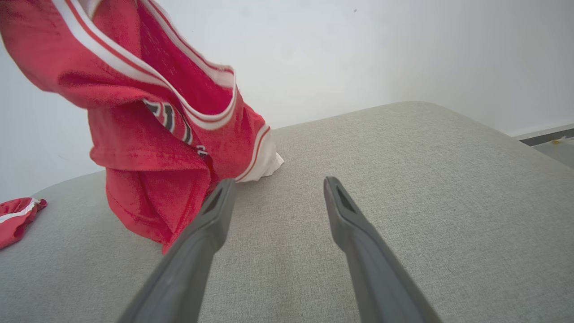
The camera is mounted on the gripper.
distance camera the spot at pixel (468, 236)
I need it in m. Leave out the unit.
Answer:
0.204
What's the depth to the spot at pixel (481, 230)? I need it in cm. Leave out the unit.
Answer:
20.6
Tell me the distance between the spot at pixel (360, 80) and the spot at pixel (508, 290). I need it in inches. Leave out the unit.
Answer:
23.2
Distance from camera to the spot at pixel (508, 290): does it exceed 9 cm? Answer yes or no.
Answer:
Yes
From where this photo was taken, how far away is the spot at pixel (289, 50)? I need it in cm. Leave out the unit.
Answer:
57.6
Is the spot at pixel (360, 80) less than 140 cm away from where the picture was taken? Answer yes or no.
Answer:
Yes
